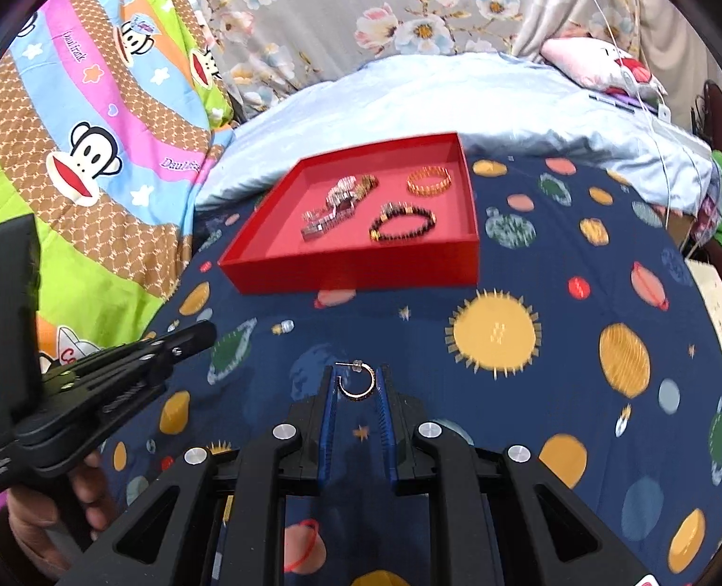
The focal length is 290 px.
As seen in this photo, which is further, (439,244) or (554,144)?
(554,144)

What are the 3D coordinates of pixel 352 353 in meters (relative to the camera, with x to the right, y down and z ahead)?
(-0.006, 0.045, 0.215)

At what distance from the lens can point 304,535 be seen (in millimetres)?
133

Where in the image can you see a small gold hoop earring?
(357, 381)

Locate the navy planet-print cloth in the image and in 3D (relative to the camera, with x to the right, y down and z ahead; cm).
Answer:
(568, 317), at (15.5, 1.7, 17.8)

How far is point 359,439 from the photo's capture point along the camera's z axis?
0.563 feet

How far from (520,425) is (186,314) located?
14.28 inches

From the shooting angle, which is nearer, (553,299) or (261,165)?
(553,299)

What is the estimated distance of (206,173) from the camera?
570 mm

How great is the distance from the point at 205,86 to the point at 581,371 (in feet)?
3.993

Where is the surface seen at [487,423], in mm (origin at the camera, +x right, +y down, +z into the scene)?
(78, 79, 153)

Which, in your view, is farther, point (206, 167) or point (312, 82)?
point (312, 82)

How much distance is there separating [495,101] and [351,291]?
0.518 m

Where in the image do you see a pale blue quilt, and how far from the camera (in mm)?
[497,96], 481 mm

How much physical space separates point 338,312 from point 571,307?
19.2cm

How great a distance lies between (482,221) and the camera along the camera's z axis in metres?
0.272

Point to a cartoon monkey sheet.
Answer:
[97,152]

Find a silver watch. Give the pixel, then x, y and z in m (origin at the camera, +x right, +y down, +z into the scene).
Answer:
(330,213), at (-0.039, -0.102, 0.361)

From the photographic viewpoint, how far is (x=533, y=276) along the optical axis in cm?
21.1

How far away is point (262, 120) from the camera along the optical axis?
841 mm

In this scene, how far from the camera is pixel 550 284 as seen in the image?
7.92 inches

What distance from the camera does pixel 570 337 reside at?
168 millimetres

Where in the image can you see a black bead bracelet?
(403, 221)
